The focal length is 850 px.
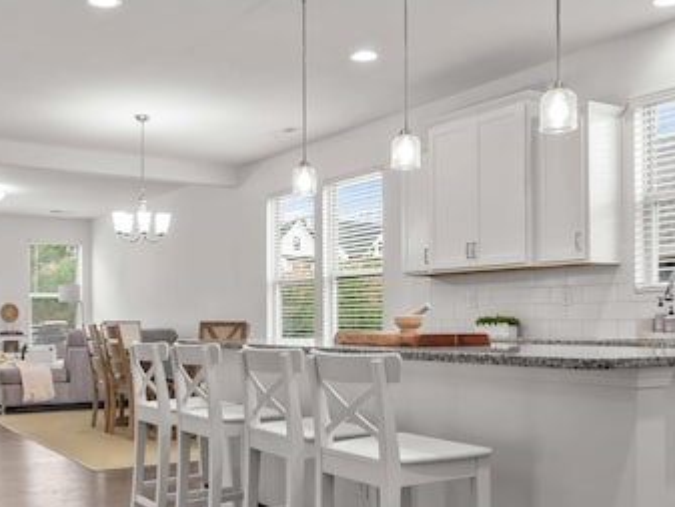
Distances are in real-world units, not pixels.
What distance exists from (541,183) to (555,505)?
3.12 m

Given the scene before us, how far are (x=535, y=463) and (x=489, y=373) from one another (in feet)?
1.14

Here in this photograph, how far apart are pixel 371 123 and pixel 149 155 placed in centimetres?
253

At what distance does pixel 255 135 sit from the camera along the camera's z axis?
26.3 ft

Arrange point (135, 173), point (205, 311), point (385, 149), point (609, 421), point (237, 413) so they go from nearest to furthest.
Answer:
1. point (609, 421)
2. point (237, 413)
3. point (385, 149)
4. point (135, 173)
5. point (205, 311)

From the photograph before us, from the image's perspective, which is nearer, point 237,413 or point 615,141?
point 237,413

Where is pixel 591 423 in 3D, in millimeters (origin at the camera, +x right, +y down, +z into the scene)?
(763, 515, 2586)

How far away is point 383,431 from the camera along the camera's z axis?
8.16 ft

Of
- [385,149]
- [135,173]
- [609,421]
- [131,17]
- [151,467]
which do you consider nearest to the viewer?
[609,421]

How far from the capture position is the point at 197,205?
34.6ft

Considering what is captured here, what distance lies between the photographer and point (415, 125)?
7.09m

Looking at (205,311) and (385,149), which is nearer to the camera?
(385,149)

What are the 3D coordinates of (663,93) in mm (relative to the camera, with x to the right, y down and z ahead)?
(1912, -936, 5195)

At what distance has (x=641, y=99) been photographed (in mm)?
5318

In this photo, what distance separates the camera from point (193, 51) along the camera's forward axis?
551cm

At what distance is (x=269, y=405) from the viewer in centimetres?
351

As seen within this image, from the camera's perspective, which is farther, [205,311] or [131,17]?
[205,311]

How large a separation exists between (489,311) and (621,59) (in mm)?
1914

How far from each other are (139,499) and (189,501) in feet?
1.42

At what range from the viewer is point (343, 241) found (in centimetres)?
799

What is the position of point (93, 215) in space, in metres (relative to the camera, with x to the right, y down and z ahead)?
(-4.02, -0.63, 13.70)

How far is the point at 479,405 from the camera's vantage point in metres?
2.96

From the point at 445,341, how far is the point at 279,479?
1.17 meters
